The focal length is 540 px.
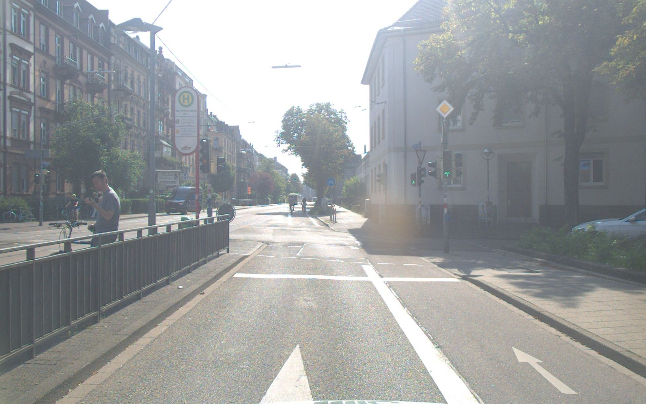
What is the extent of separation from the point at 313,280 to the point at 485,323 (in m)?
4.27

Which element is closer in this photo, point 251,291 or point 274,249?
point 251,291

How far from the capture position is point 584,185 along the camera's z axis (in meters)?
26.3

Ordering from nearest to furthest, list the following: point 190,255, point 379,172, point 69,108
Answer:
1. point 190,255
2. point 379,172
3. point 69,108

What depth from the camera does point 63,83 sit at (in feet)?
154

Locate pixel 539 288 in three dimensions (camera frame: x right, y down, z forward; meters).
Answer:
(3.63, 1.47, 9.35)

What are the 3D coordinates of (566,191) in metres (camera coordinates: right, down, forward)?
(10.31, -0.31, 23.48)

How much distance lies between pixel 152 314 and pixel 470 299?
16.3 feet

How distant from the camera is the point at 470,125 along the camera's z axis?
2438 cm

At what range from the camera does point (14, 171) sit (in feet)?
129

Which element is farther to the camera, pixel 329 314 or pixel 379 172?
pixel 379 172

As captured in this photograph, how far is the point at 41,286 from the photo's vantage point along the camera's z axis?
491 centimetres

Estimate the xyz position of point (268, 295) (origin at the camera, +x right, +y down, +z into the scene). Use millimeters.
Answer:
(-988, 1517, 8951)

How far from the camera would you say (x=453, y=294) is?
30.6 ft

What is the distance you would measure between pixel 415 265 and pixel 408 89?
59.5 ft

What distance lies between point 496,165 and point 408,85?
632cm

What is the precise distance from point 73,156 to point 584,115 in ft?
117

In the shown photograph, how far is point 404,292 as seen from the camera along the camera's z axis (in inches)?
375

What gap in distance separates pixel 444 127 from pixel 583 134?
6.93 meters

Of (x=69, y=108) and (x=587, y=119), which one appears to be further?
(x=69, y=108)

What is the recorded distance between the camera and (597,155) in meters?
26.2

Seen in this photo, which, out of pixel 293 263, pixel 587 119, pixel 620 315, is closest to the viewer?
pixel 620 315

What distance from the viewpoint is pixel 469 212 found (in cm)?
2891
